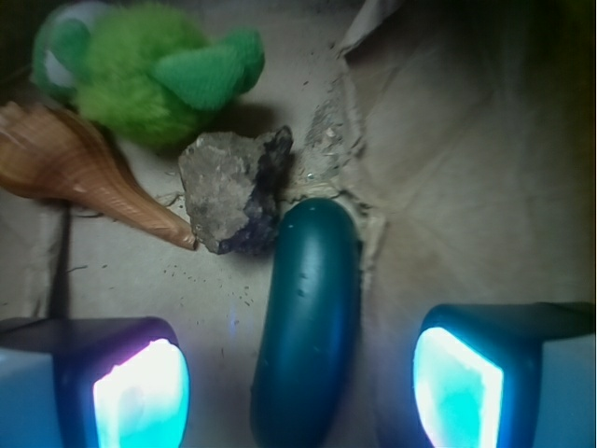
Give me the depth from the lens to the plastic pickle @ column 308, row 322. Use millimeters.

74 millimetres

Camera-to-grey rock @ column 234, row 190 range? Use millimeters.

79 millimetres

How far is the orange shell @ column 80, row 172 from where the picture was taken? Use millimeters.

92 millimetres

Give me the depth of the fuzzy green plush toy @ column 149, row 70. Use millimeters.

76 millimetres

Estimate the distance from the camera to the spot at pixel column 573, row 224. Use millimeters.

83 millimetres

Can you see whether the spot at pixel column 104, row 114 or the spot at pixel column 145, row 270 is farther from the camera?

The spot at pixel column 145, row 270

